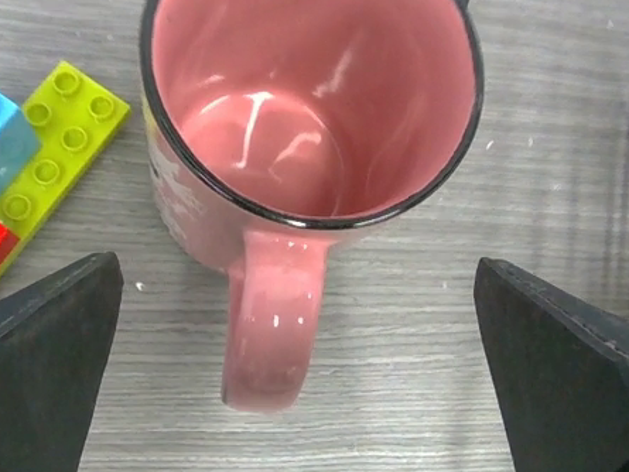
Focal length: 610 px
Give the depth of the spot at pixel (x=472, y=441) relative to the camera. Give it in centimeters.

~25.9 centimeters.

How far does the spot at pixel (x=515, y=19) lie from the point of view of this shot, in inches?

~12.0 inches.

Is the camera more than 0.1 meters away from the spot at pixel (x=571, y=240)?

Yes.

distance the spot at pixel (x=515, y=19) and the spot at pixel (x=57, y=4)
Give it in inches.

~8.6 inches.

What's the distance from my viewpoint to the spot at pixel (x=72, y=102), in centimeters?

~22.9 centimeters.

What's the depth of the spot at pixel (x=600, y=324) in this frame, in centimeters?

~10.1 centimeters.

